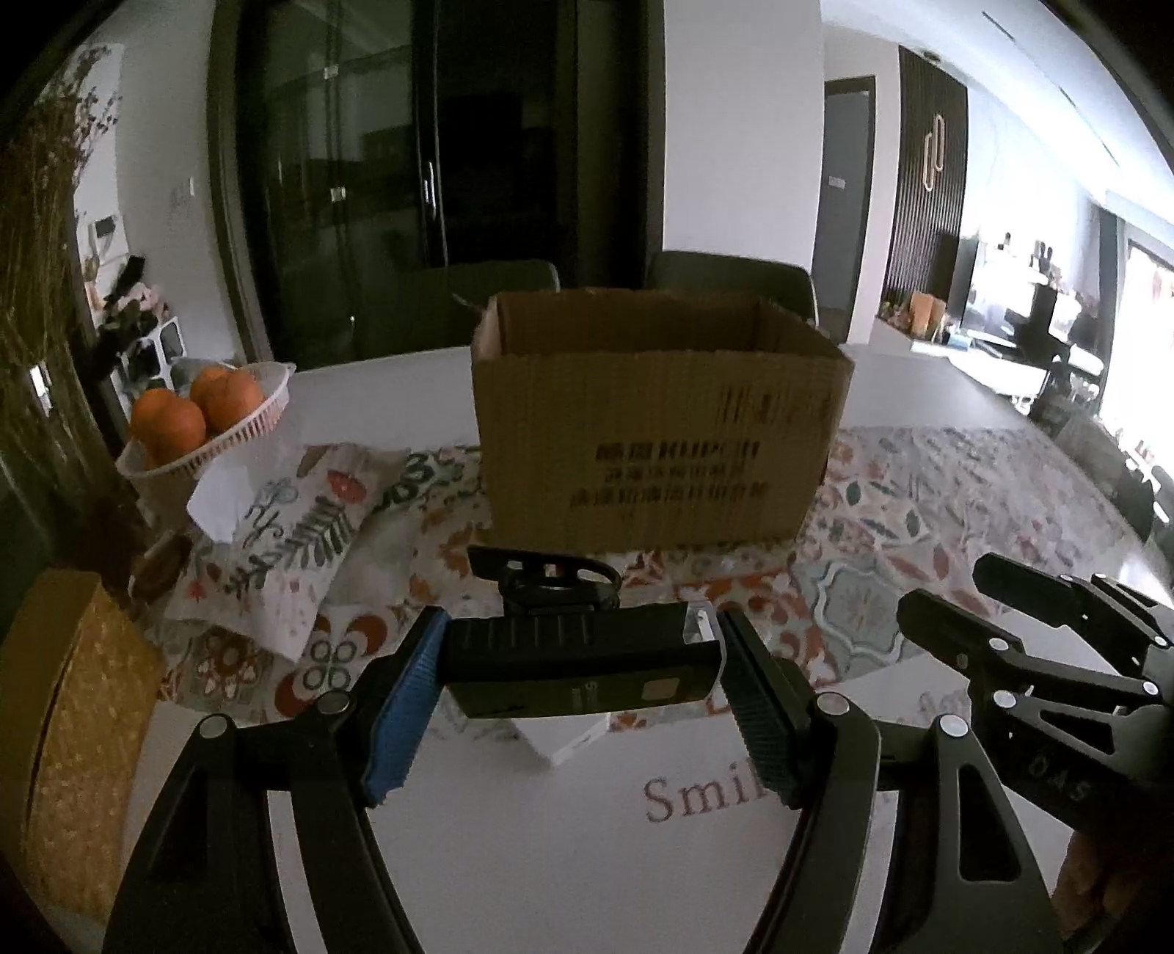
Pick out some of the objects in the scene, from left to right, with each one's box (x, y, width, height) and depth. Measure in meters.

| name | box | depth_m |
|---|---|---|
| floral cloth | [164, 428, 976, 303] | 0.352 |
| floral cloth | [164, 444, 240, 217] | 0.229 |
| orange fruit | [189, 365, 43, 50] | 0.350 |
| orange fruit | [203, 368, 62, 64] | 0.346 |
| dark chair | [354, 260, 206, 100] | 0.675 |
| brown cardboard box | [473, 290, 380, 263] | 0.248 |
| small white box | [511, 713, 99, 55] | 0.197 |
| dark chair | [646, 250, 172, 77] | 0.800 |
| brown cardboard box | [909, 292, 38, 46] | 1.874 |

